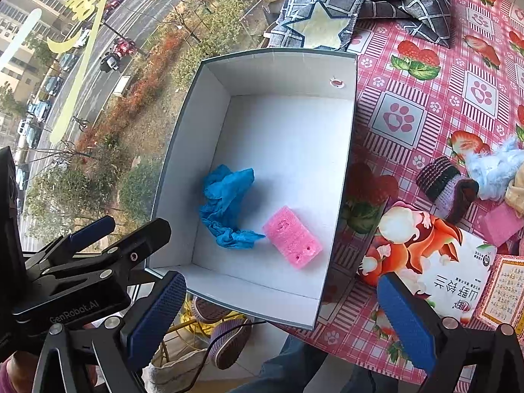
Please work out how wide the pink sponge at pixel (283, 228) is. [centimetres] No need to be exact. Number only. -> 4
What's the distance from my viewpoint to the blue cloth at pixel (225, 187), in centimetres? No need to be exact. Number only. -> 28
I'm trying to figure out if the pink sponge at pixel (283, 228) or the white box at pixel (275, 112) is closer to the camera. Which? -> pink sponge
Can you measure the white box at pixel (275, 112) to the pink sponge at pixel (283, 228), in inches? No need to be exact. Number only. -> 7
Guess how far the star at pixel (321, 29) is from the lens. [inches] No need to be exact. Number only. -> 12
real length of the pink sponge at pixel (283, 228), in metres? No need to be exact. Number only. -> 0.07
